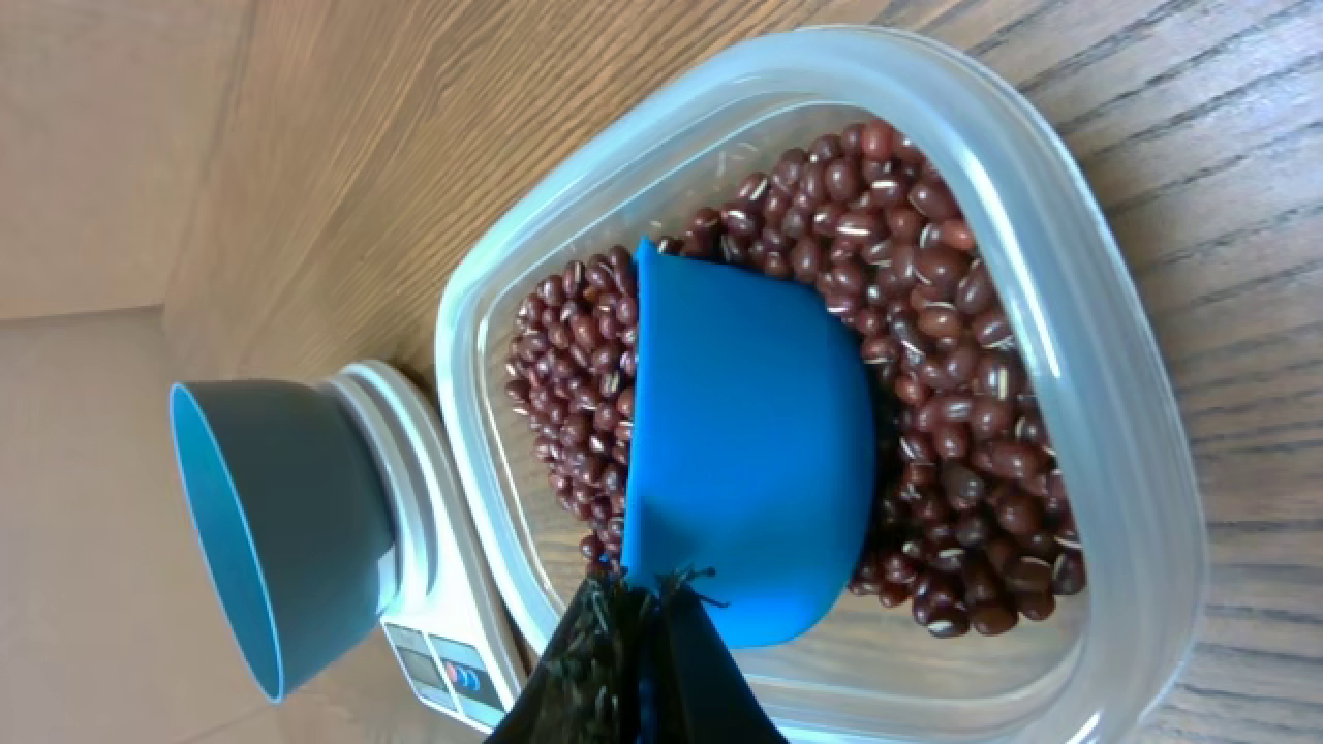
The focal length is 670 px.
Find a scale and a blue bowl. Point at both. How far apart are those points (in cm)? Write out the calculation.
Scale: at (443, 621), depth ≈ 36.0 cm
Blue bowl: at (278, 468), depth ≈ 29.2 cm
Gap across the image ≈ 10.6 cm
Depth gap = 36.0 − 29.2 = 6.8 cm
Straight-line distance = √(gap across the image² + depth gap²) = √(10.6² + 6.8²) = 12.6 cm
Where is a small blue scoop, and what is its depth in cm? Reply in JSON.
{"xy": [755, 441], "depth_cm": 11.1}
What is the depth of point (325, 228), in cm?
42.7
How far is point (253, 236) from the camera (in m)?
0.547
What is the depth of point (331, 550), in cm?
30.0
